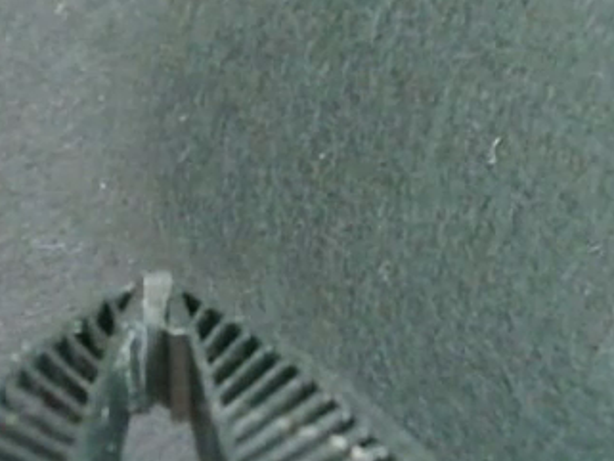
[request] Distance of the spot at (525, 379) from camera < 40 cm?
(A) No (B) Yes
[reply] (B)
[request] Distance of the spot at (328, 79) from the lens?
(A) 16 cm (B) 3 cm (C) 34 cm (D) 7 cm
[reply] (A)
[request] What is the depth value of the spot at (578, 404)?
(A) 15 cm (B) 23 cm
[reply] (A)
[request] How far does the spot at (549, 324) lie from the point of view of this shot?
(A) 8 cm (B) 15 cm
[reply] (B)
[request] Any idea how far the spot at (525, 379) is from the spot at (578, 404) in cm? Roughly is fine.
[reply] 1 cm
